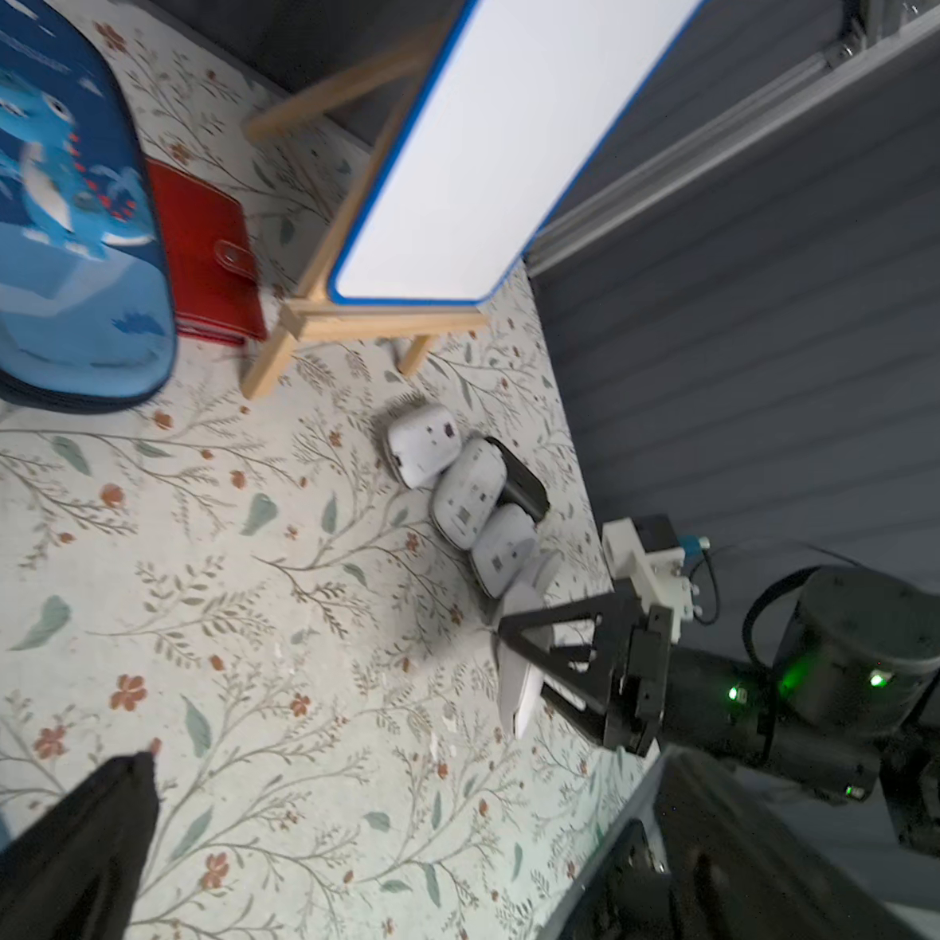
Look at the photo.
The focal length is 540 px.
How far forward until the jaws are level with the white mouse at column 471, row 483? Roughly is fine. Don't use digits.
three hundred seventy-six millimetres
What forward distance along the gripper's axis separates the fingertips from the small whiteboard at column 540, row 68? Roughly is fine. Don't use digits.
two hundred ninety-two millimetres
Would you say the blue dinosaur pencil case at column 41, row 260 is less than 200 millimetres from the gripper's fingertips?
no
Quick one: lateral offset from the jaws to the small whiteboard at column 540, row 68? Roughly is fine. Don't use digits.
seventy-seven millimetres to the right
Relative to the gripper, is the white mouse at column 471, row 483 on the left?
no
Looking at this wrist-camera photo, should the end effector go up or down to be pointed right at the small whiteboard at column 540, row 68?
up
